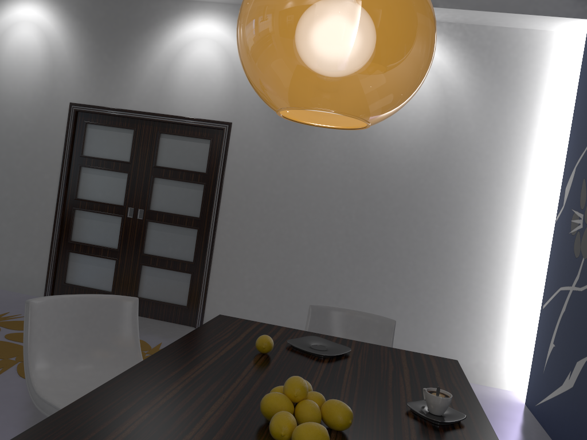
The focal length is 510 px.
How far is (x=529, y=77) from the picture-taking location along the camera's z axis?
14.7ft

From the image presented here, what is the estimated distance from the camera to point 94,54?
205 inches

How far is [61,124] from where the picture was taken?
5287mm

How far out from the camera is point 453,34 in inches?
181

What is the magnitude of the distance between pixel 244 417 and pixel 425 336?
142 inches

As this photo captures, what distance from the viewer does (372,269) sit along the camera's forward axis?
4740mm

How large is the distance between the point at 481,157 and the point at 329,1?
4156 millimetres

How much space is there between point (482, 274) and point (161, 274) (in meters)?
3.09

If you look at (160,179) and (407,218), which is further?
(160,179)

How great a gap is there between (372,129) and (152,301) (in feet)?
9.06

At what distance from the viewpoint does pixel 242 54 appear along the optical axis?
2.88ft

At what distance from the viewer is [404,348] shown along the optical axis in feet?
15.4

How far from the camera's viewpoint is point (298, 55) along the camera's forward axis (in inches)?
30.9

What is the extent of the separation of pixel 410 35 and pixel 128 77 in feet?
16.0

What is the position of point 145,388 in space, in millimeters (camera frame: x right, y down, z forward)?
(-423, 481, 1450)

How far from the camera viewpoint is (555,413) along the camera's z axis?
140 inches

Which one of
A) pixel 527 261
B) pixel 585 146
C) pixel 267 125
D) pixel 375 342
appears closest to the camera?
pixel 375 342

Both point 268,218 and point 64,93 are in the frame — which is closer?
point 268,218

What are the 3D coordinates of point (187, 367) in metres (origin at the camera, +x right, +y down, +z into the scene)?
(-0.35, 0.49, 1.67)

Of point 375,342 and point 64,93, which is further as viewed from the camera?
point 64,93

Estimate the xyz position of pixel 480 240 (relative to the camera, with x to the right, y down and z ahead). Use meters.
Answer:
(1.68, 0.19, 4.57)

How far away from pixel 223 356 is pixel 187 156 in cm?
354

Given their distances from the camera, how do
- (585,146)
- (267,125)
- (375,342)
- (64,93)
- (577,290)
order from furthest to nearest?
1. (64,93)
2. (267,125)
3. (585,146)
4. (577,290)
5. (375,342)
